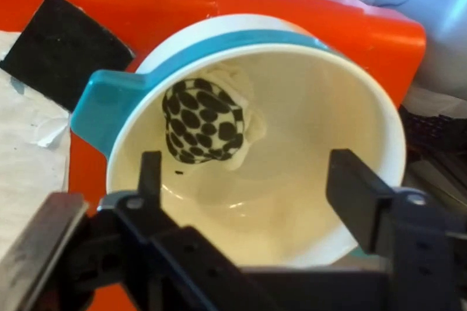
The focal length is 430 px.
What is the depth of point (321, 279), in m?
0.09
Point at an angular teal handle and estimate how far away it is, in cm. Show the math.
Position in the image: (115, 91)
Endpoints: (85, 141), (126, 72)
Size in the image = √((126 - 85)² + (141 - 72)²) = 80 px
True size ≈ 3.3 cm
Depth = focal length × true size / size in the image = 430 × 3.3 / 80 = 17.7 cm
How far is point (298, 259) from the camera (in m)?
0.21
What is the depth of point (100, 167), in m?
0.24
